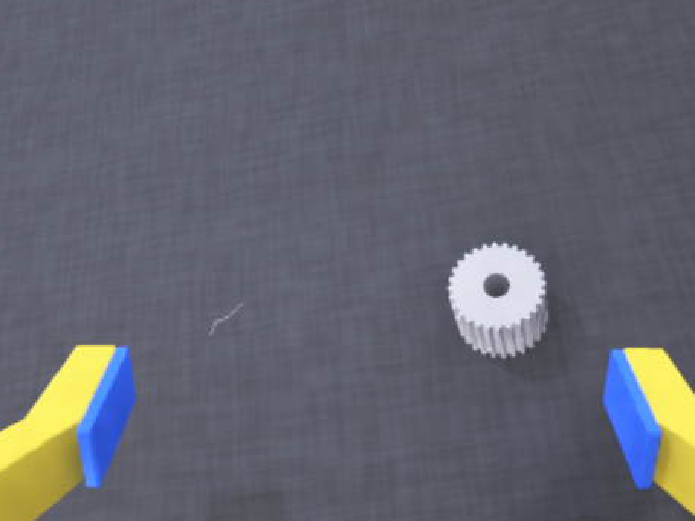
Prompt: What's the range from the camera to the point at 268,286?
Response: 20.7cm

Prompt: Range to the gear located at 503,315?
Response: 17.3cm

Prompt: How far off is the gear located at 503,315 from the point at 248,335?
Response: 6.3cm

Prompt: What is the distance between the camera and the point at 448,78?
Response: 22.4cm

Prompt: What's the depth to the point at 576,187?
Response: 20.0cm

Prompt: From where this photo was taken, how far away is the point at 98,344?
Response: 21.0cm

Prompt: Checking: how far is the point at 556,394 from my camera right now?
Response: 17.8cm

